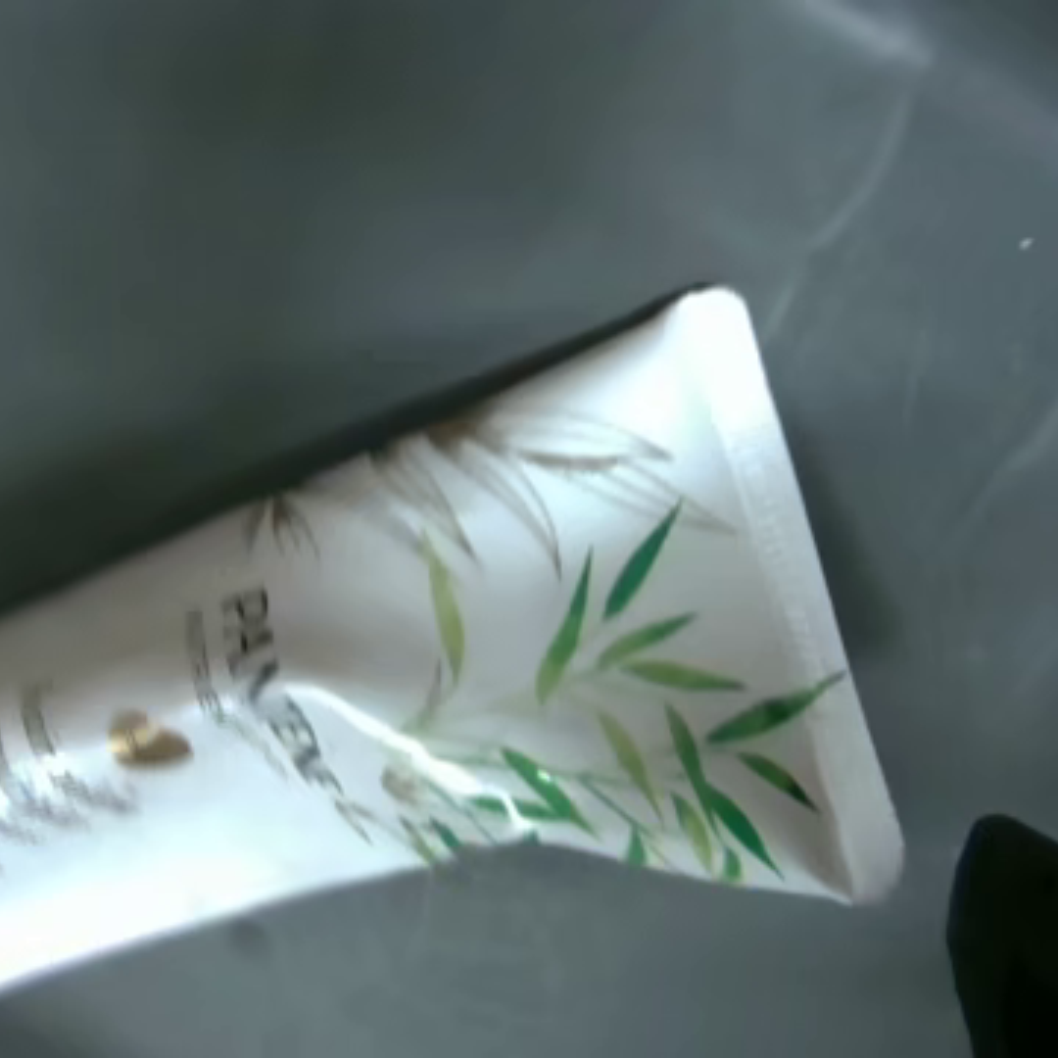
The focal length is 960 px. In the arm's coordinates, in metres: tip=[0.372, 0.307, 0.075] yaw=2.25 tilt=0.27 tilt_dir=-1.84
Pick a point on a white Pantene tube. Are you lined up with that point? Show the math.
White Pantene tube: pixel (483, 648)
Spot straight below the gripper: (451, 773)
Gap right in the image ≈ 0.003 m
Gap up in the image ≈ 0.015 m
Image right, in the arm's axes = (cos(yaw), sin(yaw)) = (cos(2.25), sin(2.25)) = (-0.628, 0.778)
Image up, in the arm's axes = (-sin(yaw), cos(yaw)) = (-0.778, -0.628)
Move = gap right × image right + gap up × image up = 0.003 × (-0.628, 0.778) + 0.015 × (-0.778, -0.628) = (-0.014, -0.007) m
Goal = tip + move = (0.372, 0.307) + (-0.014, -0.007) = (0.358, 0.300) m
Distance to move = √((-0.014)² + (-0.007)²) = 0.016 m
Lined up (within 0.02 m)? 0.016 < 0.02, so yes
